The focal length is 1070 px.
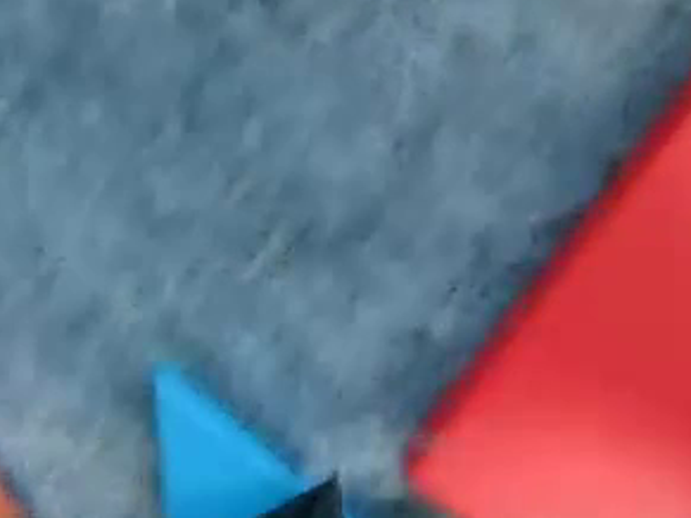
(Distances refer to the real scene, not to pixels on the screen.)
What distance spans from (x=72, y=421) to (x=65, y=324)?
0.037 ft

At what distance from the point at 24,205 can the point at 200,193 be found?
1.9 centimetres

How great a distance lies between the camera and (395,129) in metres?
0.117

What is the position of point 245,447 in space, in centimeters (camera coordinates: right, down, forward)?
(-1.1, 2.0, 11.4)

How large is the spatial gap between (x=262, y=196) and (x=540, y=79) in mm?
32

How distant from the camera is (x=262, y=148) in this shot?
11.7cm

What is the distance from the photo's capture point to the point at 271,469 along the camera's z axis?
0.376 ft

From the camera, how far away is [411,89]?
11.6 cm

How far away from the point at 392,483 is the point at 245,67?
49 millimetres

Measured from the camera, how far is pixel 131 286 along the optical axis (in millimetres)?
119

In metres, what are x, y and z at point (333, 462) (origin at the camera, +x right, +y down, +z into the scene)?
(-0.001, 0.023, 0.122)

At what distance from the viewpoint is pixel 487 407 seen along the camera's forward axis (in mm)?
112

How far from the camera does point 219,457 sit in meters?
0.113

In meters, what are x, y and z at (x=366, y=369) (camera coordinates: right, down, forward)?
(0.002, 0.012, 0.120)

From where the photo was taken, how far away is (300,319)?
11.9cm

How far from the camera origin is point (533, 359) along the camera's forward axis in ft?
0.366

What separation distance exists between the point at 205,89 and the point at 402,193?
24mm

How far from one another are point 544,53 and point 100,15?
0.047 metres
